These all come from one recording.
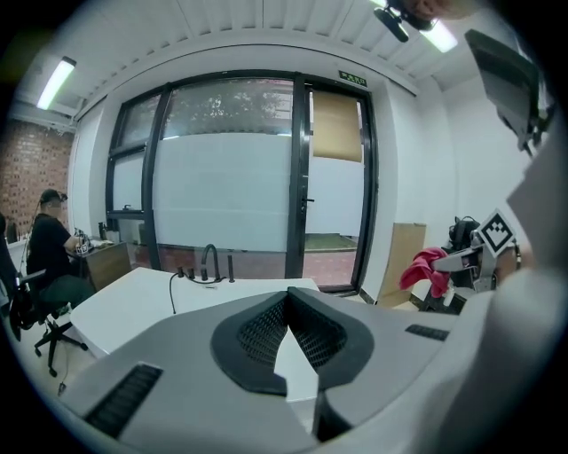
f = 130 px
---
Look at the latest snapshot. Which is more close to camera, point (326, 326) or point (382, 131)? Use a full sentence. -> Of point (326, 326) and point (382, 131), the camera is closer to point (326, 326).
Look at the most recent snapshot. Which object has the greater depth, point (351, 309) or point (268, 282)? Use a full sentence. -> For point (351, 309) versus point (268, 282), the deeper object is point (268, 282).
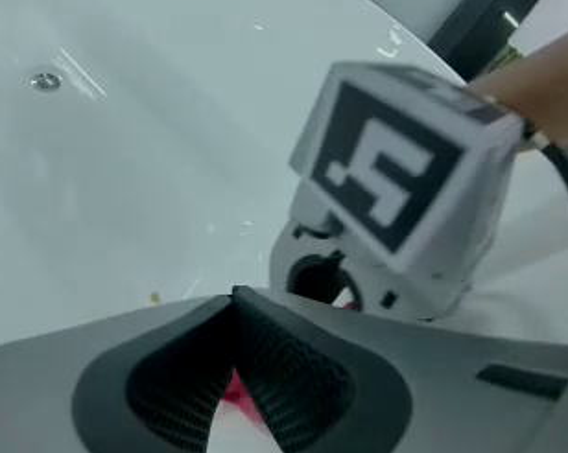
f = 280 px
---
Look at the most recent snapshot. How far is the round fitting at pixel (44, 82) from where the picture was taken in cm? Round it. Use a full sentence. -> From where the picture was taken, the round fitting at pixel (44, 82) is about 38 cm away.
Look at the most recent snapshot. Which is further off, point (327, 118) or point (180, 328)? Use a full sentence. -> Of point (327, 118) and point (180, 328), the one with the larger depth is point (327, 118).
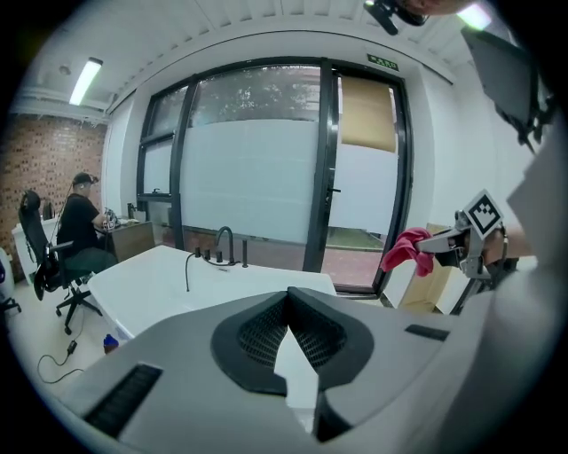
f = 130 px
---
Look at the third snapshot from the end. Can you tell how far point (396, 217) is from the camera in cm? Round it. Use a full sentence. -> Looking through the camera, point (396, 217) is about 102 cm away.
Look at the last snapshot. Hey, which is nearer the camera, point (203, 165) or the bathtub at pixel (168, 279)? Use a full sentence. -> In the comparison between point (203, 165) and the bathtub at pixel (168, 279), the closer to the camera is the bathtub at pixel (168, 279).
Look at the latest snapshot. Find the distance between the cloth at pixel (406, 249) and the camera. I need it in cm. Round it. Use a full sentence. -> The camera is separated from the cloth at pixel (406, 249) by 24 cm.
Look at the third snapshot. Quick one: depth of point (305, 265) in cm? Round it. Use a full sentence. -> Along the camera's viewing axis, point (305, 265) is 129 cm out.
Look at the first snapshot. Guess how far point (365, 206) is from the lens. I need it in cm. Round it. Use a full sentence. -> Looking through the camera, point (365, 206) is about 133 cm away.
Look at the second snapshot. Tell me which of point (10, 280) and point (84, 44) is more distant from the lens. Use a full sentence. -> Looking at point (10, 280) and point (84, 44), the one further back is point (84, 44).
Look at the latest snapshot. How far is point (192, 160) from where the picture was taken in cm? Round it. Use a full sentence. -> The camera is separated from point (192, 160) by 120 cm.
